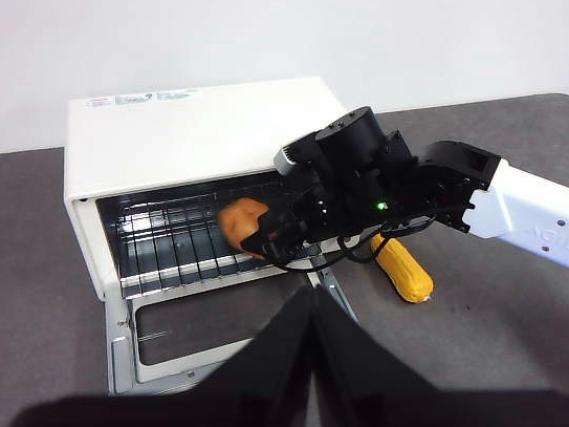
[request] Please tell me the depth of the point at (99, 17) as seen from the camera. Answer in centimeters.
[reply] Maybe 77.6 cm.
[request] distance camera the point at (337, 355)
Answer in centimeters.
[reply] The camera is 9.0 cm from the point at (337, 355).
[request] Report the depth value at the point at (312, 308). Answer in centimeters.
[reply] The camera is 11.2 cm from the point at (312, 308).
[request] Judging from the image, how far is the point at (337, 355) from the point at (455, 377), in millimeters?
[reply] About 561 mm, straight-line.
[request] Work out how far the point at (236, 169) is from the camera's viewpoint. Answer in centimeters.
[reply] Maybe 54.4 cm.
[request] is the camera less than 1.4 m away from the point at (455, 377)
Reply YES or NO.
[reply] YES
